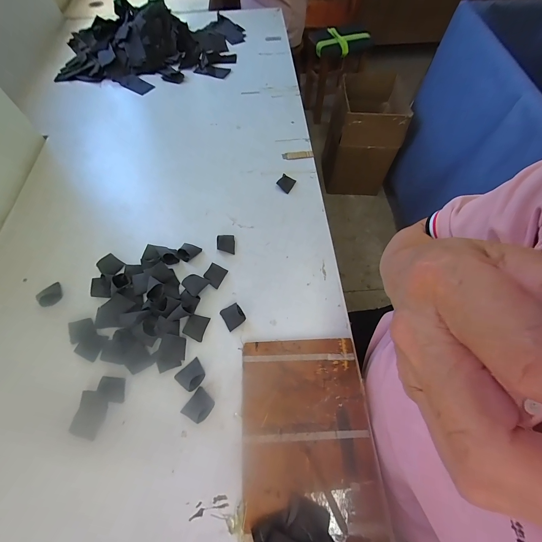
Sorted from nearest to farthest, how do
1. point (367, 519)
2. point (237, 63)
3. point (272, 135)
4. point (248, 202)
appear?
point (367, 519), point (248, 202), point (272, 135), point (237, 63)

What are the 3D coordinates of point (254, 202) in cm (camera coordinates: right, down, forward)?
(-3.8, -15.5, 58.6)

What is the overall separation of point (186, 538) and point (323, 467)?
0.639 feet

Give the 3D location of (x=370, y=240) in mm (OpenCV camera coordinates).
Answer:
(590, -178, 1528)

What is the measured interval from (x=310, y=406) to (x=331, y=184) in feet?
4.680

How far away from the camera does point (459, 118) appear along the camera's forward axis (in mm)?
1083

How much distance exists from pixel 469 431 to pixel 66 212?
2.458ft

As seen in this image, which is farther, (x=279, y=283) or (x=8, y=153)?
(x=8, y=153)

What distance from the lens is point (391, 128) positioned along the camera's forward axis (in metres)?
1.239

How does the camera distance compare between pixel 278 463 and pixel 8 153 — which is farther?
pixel 8 153

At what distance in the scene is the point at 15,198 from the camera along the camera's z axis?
60.2 centimetres

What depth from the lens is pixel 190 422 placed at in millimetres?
385

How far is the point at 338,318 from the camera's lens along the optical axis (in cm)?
45.9

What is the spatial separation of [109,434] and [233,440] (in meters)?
0.185

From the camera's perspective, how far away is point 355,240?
153.3cm

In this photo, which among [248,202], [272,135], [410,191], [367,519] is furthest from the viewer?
[410,191]

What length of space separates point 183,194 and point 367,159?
3.817 feet

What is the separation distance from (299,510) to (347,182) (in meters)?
1.545

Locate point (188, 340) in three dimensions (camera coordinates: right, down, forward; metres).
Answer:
(-0.140, 0.116, 0.435)

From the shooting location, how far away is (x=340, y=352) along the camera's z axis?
42.1 centimetres

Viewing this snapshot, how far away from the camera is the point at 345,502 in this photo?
337 mm

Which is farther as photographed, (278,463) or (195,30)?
(195,30)

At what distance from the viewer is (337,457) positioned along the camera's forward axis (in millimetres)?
358
